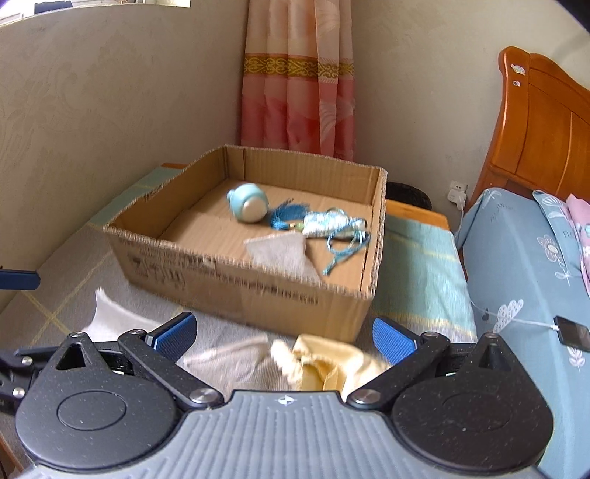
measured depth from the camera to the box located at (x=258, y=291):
20.8 cm
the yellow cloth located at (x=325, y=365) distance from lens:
19.6 cm
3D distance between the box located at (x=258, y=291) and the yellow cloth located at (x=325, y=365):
7.6 cm
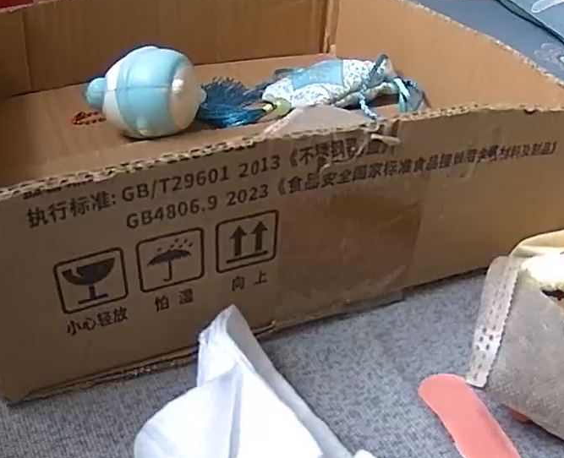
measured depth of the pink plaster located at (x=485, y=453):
18.7 cm
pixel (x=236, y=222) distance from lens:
18.8 cm
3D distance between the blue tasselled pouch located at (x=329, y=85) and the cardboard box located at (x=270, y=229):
16.4 cm
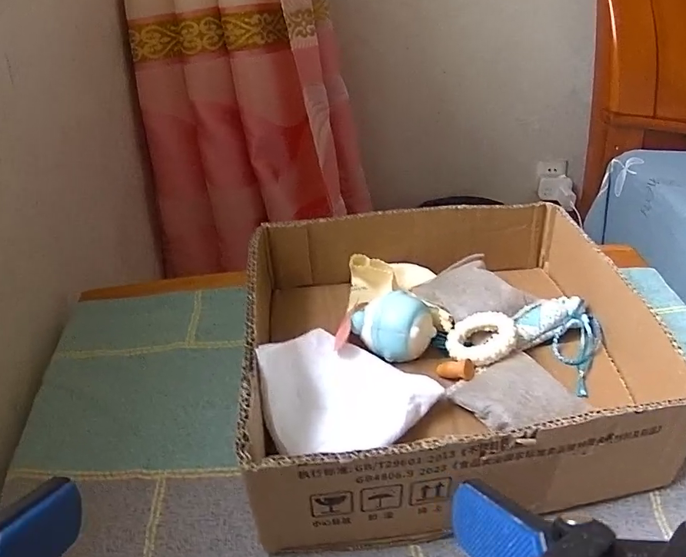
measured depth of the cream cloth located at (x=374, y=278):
46.3 cm
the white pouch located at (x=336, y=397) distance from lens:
35.2 cm
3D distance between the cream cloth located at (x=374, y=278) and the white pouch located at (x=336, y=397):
13.7 cm
